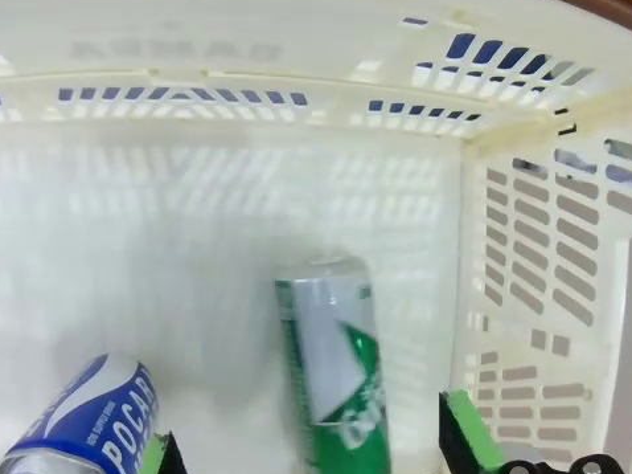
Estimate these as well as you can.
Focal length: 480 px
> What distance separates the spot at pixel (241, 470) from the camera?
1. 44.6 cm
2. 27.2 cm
2. 27.2 cm
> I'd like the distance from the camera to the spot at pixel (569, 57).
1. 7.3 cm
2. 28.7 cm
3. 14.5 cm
3. 14.5 cm
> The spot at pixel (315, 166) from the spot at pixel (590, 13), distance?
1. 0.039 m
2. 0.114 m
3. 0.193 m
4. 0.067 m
3. 0.193 m
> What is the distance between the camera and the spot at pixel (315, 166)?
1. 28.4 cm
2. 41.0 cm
1. 28.4 cm
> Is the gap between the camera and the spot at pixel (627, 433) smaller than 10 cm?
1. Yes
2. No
2. No
